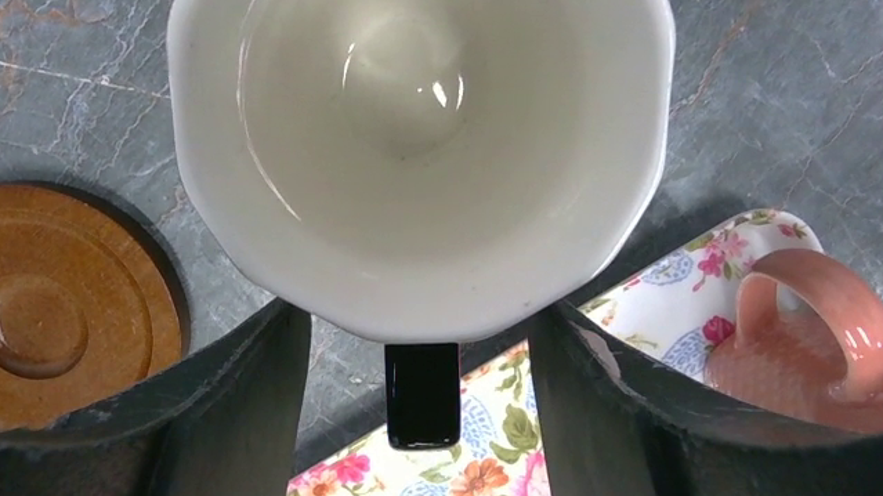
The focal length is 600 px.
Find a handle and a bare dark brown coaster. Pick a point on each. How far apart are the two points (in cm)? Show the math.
Handle: at (420, 364), depth ≈ 11.8 cm
Bare dark brown coaster: at (25, 317), depth ≈ 21.9 cm
Offset across the image ≈ 14.7 cm
Depth offset = 21.9 - 11.8 = 10.1 cm
Distance = sqrt(offset across the image^2 + depth offset^2) = sqrt(14.7^2 + 10.1^2) = 17.8 cm
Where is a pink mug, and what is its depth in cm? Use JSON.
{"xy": [818, 365], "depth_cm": 18.6}
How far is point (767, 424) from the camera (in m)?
0.07
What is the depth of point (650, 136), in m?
0.10
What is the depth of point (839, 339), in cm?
15.1
